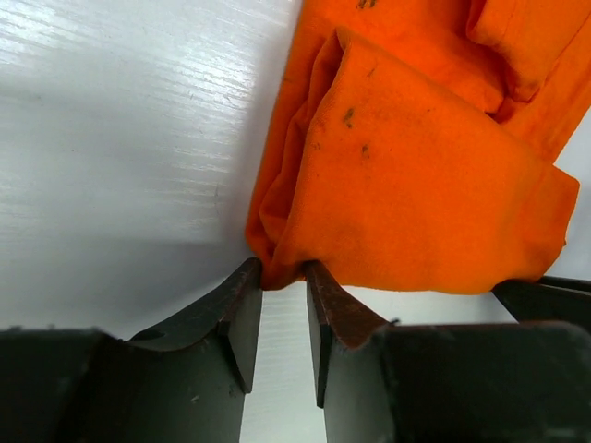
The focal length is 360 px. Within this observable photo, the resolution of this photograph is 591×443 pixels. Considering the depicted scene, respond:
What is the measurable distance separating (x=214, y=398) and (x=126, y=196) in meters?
0.08

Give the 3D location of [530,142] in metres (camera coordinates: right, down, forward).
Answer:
(0.143, -0.052, 0.220)

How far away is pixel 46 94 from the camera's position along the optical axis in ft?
0.34

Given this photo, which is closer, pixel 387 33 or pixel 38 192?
pixel 38 192

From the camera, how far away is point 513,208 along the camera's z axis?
204mm

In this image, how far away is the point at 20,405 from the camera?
30 millimetres

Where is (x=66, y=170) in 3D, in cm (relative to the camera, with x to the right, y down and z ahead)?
(-7.2, -1.8, 11.1)

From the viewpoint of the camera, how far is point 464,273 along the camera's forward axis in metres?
0.20

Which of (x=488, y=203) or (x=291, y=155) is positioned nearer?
(x=291, y=155)

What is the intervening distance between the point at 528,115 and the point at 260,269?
0.582 feet

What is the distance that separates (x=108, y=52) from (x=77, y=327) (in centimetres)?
9.3

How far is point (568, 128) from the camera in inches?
9.06

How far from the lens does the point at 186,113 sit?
0.409 feet

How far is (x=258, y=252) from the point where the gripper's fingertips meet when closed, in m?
0.01

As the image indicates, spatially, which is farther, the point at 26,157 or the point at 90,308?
the point at 90,308

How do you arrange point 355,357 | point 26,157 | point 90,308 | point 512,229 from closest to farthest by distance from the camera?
1. point 355,357
2. point 26,157
3. point 90,308
4. point 512,229

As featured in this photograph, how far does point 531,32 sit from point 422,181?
0.09 metres

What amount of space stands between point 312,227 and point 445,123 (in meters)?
0.07

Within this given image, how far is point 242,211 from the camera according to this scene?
14.8cm

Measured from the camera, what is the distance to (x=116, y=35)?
10.7cm

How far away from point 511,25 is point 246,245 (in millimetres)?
146

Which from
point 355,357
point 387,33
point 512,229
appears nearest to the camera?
point 355,357

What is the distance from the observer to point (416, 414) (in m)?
0.03

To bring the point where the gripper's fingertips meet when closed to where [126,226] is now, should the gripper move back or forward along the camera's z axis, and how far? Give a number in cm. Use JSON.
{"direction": "back", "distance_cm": 2.3}

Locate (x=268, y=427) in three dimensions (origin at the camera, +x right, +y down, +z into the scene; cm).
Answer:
(-1.6, 11.1, 19.7)

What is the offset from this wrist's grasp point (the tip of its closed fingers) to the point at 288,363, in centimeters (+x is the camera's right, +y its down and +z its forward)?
(0.1, 5.6, 4.0)

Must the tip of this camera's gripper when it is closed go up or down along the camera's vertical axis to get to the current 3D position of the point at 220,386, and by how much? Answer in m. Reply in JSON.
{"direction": "down", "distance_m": 0.017}
